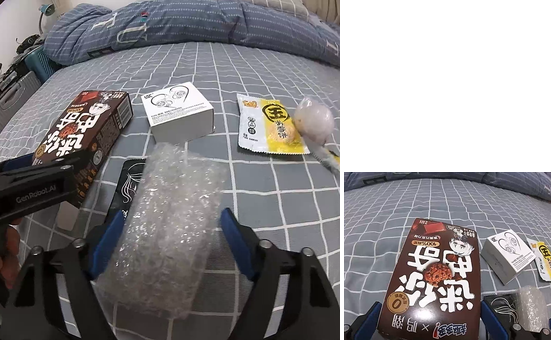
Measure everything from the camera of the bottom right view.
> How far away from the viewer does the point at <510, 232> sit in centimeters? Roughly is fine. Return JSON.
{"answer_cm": 20}
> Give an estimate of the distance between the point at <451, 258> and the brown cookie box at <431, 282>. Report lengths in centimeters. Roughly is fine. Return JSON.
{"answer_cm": 4}
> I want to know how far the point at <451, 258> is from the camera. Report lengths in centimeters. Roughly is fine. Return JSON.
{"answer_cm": 13}
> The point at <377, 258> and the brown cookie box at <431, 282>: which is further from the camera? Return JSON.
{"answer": "point at <377, 258>"}
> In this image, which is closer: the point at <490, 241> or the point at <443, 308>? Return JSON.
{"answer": "point at <443, 308>"}
